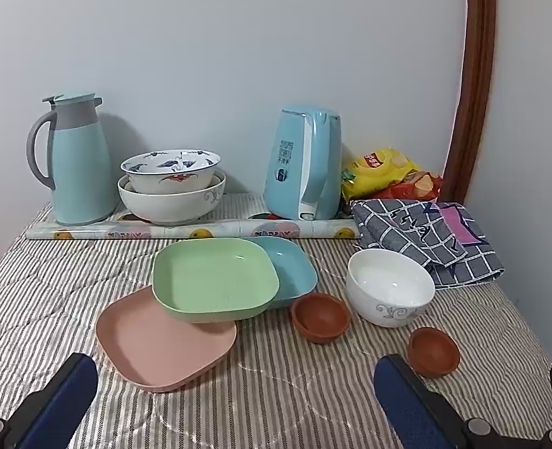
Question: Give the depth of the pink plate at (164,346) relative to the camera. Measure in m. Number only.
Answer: 0.339

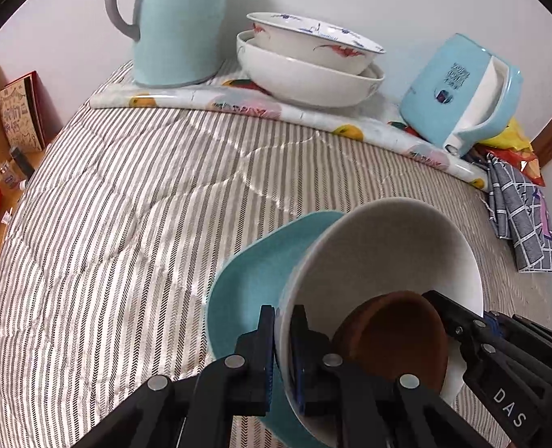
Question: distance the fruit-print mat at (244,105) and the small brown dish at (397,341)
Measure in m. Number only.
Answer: 0.261

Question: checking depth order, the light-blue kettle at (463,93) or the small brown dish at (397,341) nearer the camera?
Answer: small brown dish

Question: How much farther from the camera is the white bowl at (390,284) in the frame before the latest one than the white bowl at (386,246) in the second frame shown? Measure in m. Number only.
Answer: 0.318

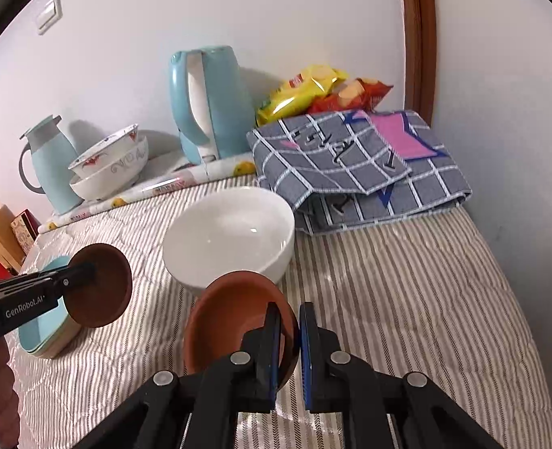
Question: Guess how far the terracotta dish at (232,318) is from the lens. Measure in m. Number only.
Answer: 0.127

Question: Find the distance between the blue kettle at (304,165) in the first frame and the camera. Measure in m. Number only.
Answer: 0.555

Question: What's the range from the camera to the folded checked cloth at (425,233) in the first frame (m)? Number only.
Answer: 0.555

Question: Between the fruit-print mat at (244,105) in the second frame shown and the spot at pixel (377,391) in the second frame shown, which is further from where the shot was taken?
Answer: fruit-print mat at (244,105) in the second frame shown

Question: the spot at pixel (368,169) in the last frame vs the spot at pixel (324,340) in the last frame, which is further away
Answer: spot at pixel (368,169) in the last frame

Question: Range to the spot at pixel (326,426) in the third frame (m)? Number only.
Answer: 0.135

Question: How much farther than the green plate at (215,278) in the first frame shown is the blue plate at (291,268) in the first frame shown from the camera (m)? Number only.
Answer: 0.079

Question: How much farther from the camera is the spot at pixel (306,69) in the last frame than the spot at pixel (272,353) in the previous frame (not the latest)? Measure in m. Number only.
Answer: 0.329

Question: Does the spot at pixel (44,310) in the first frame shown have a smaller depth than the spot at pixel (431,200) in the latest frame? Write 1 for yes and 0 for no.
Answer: 0

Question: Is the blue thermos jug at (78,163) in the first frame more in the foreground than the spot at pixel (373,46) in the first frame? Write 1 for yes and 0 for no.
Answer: 1

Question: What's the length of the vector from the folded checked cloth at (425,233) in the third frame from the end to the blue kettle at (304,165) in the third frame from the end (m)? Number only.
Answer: 0.247

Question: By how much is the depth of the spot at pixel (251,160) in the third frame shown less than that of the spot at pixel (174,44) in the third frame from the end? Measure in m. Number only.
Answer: 0.200

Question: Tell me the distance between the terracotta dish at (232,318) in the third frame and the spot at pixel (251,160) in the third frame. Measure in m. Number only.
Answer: 0.280

